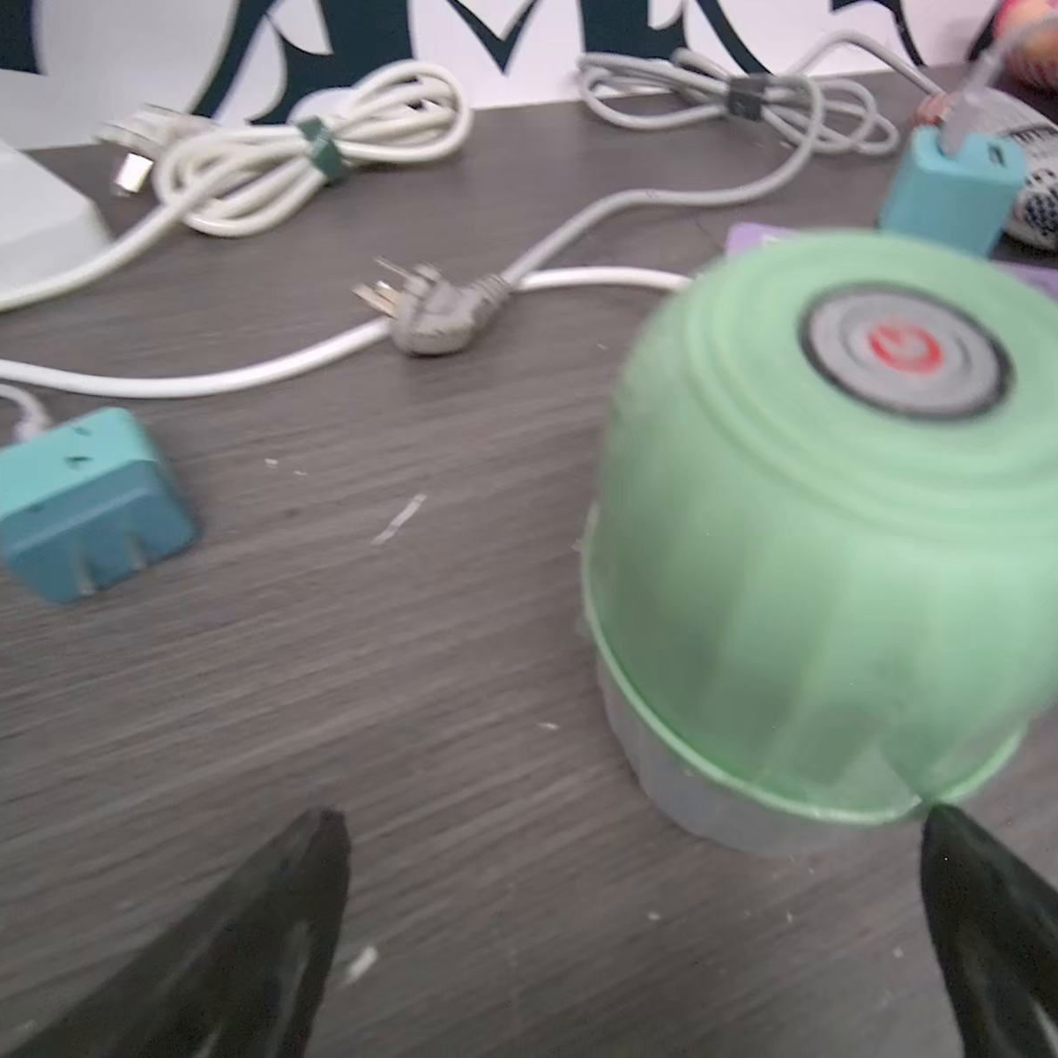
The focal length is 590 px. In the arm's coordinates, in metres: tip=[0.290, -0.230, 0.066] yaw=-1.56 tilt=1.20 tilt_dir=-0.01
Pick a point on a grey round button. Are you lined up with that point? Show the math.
Grey round button: at (894, 346)
Where the gripper would land, going straight down: (606, 912)
Offset right in the picture ≈ 0.035 m
Offset up in the picture ≈ 0.045 m
Picture right, in the arm's axes = (cos(yaw), sin(yaw)) = (cos(-1.56), sin(-1.56)) = (0.011, -1.000)
Picture up, in the arm's axes = (-sin(yaw), cos(yaw)) = (1.000, 0.011)
Move = offset right · picture right + offset up · picture up = 0.035 · (0.011, -1.000) + 0.045 · (1.000, 0.011) = (0.045, -0.035) m
Goal = tip + move = (0.290, -0.230) + (0.045, -0.035) = (0.335, -0.265) m
Distance to move = √(0.045² + (-0.035)²) = 0.057 m
Lined up (within 0.02 m)? 0.057 ≥ 0.02, so no
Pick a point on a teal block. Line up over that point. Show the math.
Teal block: at (952, 196)
Where the gripper would land, going straight down: (606, 912)
Offset right in the picture ≈ 0.122 m
Offset up in the picture ≈ 0.198 m
Picture right, in the arm's axes = (cos(yaw), sin(yaw)) = (cos(-1.56), sin(-1.56)) = (0.011, -1.000)
Picture up, in the arm's axes = (-sin(yaw), cos(yaw)) = (1.000, 0.011)
Move = offset right · picture right + offset up · picture up = 0.122 · (0.011, -1.000) + 0.198 · (1.000, 0.011) = (0.199, -0.120) m
Goal = tip + move = (0.290, -0.230) + (0.199, -0.120) = (0.489, -0.350) m
Distance to move = √(0.199² + (-0.120)²) = 0.232 m
Lined up to begin with (within 0.02 m)? 0.232 ≥ 0.02, so no
